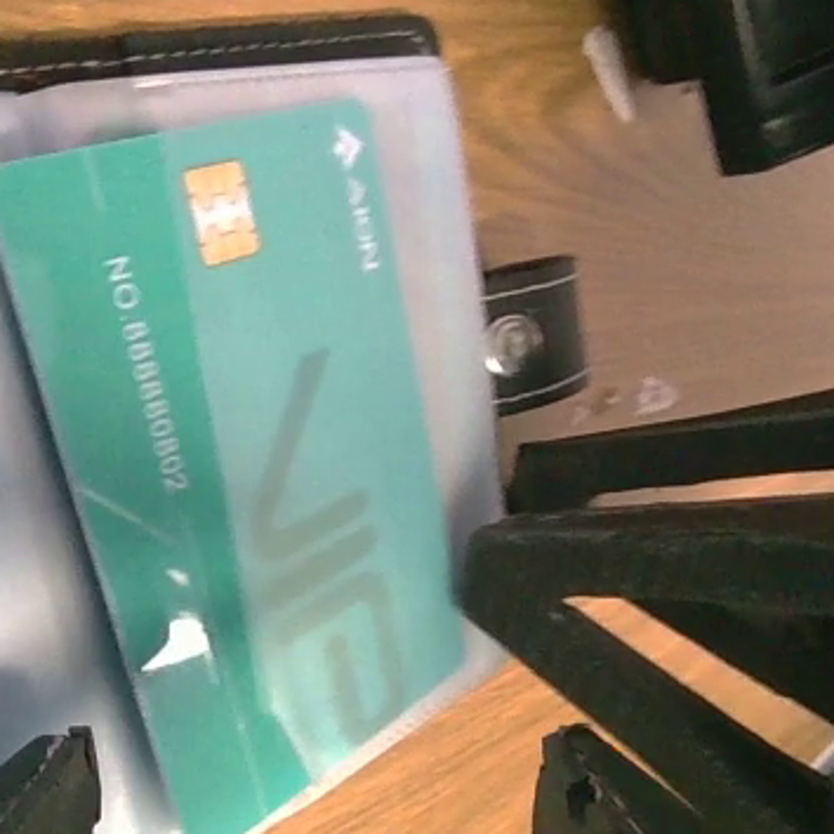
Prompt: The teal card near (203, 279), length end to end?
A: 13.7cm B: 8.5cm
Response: B

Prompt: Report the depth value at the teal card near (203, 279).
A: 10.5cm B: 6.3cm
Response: A

